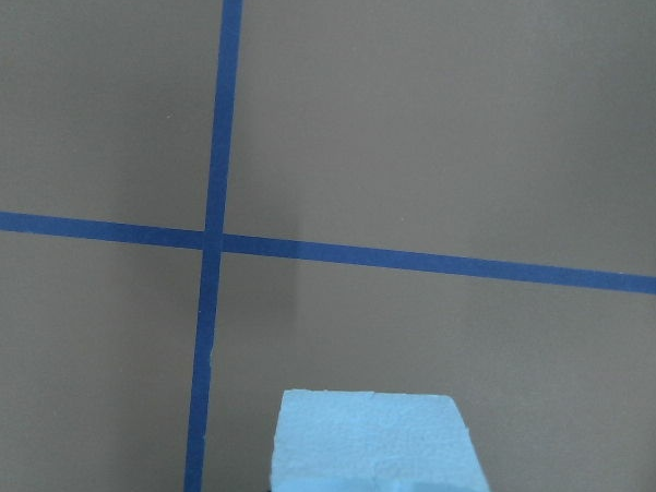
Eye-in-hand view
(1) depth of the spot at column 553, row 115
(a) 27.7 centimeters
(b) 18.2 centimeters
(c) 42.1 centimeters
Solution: (a) 27.7 centimeters
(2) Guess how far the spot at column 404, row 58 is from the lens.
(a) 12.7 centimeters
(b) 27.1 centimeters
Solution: (b) 27.1 centimeters
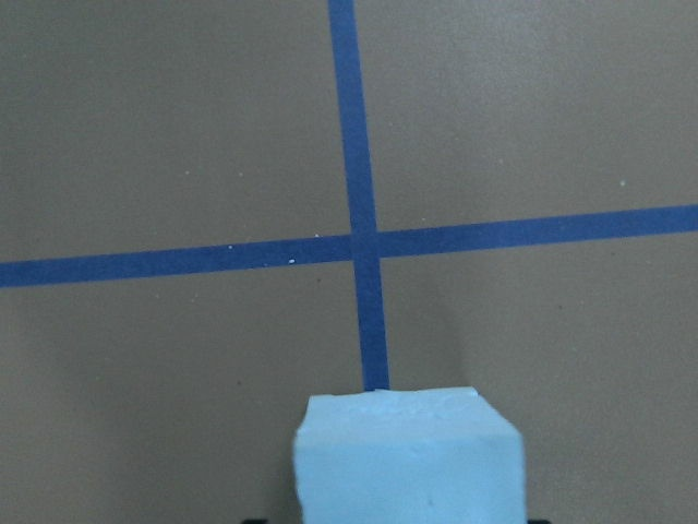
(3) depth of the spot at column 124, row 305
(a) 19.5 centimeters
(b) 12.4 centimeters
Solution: (a) 19.5 centimeters
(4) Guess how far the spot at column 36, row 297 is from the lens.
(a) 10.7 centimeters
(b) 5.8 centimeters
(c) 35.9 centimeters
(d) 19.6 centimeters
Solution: (d) 19.6 centimeters
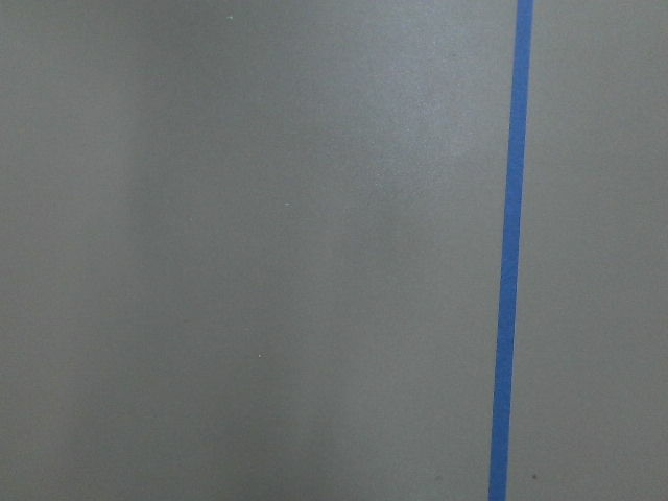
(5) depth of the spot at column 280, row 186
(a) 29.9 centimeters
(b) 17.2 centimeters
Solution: (a) 29.9 centimeters
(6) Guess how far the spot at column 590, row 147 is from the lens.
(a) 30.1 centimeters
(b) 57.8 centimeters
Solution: (a) 30.1 centimeters
